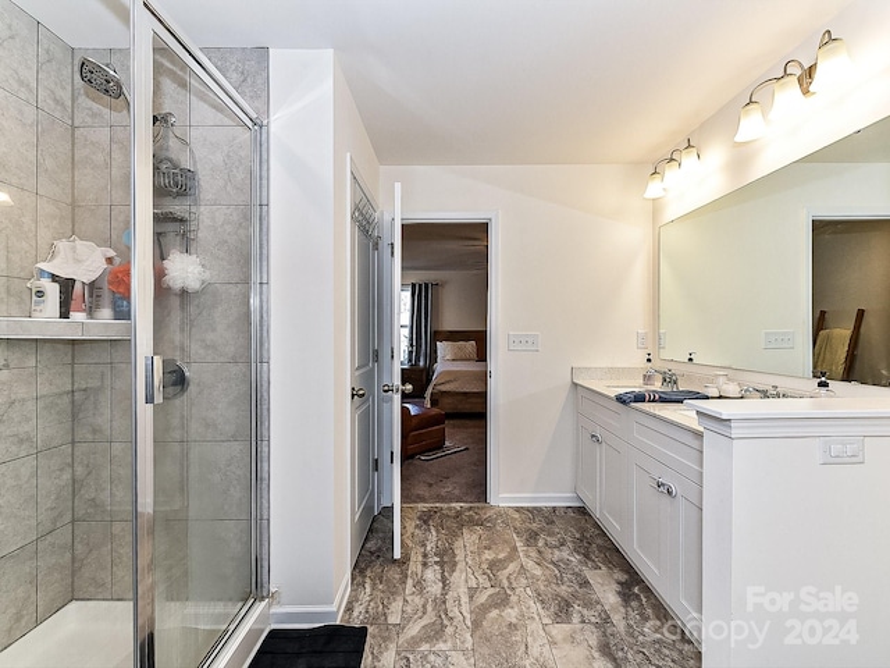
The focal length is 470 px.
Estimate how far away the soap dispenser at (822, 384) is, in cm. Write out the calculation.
Edge pixels: (822, 370), (822, 398)
Real size ≈ 10.3 cm
Size in the image = 398 - 370 = 28 px
Depth = focal length · real size / size in the image = 470 · 10.3 / 28 = 172.9 cm
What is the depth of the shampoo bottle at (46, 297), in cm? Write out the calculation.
Edge pixels: (43, 270), (43, 318)
Real size ≈ 17.1 cm
Size in the image = 318 - 270 = 48 px
Depth = focal length · real size / size in the image = 470 · 17.1 / 48 = 167.4 cm
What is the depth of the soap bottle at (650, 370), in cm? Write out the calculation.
Edge pixels: (651, 353), (647, 386)
Real size ≈ 20.2 cm
Size in the image = √((651 - 647)² + (386 - 353)²) = 33 px
Depth = focal length · real size / size in the image = 470 · 20.2 / 33 = 287.7 cm
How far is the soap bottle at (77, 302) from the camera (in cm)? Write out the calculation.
Edge pixels: (79, 280), (77, 320)
Real size ≈ 14.1 cm
Size in the image = √((79 - 77)² + (320 - 280)²) = 40 px
Depth = focal length · real size / size in the image = 470 · 14.1 / 40 = 165.7 cm
